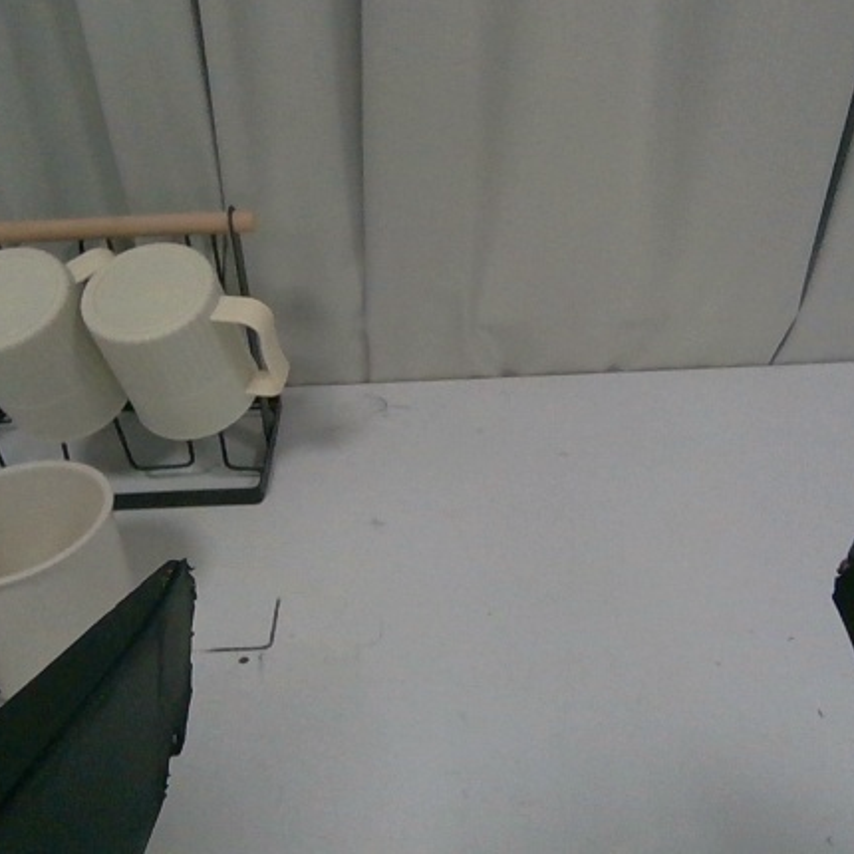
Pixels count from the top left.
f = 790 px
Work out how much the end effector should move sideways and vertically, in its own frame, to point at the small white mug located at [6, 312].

The alignment correction needed for the small white mug located at [6, 312] in the end effector's frame is 0.233 m left and 0.109 m down.

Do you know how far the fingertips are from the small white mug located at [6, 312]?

The gap from the gripper tips to the small white mug located at [6, 312] is around 0.404 m.

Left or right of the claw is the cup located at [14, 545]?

In this image, the cup located at [14, 545] sits on the gripper's left.

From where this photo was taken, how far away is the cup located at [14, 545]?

The depth of the cup located at [14, 545] is 0.427 m.

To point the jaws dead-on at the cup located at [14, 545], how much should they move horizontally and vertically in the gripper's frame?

Aligning the claw with the cup located at [14, 545] in the gripper's own frame takes 0.229 m left and 0.219 m down.

